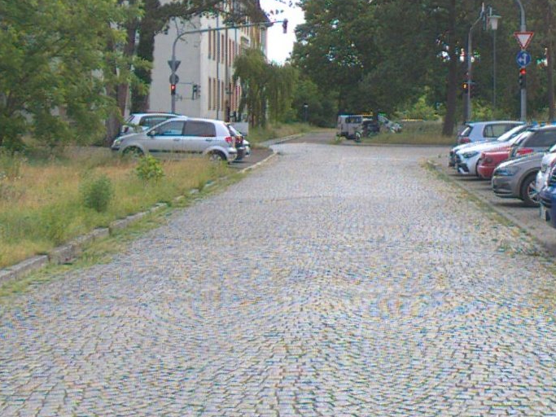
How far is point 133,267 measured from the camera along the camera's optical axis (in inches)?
580

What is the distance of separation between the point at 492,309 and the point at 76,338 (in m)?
3.50

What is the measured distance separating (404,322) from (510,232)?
9698 millimetres

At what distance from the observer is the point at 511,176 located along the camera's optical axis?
24672 millimetres

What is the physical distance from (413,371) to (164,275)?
5.88 m

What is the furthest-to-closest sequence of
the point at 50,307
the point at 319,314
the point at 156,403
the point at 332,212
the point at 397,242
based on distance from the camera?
the point at 332,212 → the point at 397,242 → the point at 50,307 → the point at 319,314 → the point at 156,403

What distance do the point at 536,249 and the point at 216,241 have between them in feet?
13.8

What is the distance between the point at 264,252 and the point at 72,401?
816cm

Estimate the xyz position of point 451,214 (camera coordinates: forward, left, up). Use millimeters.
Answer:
(22192, -2945, -101)

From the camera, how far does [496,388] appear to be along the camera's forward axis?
7656mm

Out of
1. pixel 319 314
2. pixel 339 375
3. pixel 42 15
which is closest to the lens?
pixel 339 375

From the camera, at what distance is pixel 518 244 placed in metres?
17.5

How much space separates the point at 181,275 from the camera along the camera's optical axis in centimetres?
1368

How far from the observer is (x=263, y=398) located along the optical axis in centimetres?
746

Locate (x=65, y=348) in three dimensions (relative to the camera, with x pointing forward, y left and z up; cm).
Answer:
(929, 146, -92)

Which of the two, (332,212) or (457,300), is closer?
(457,300)

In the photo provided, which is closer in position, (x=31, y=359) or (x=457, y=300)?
(x=31, y=359)

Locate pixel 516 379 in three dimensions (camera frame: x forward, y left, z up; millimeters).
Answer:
(7970, -1447, -986)

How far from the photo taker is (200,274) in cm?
1357

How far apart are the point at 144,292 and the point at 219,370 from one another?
13.9 ft

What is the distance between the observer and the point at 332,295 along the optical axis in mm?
11815

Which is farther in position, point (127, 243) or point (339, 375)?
point (127, 243)

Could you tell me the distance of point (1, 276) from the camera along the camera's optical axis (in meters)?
13.5
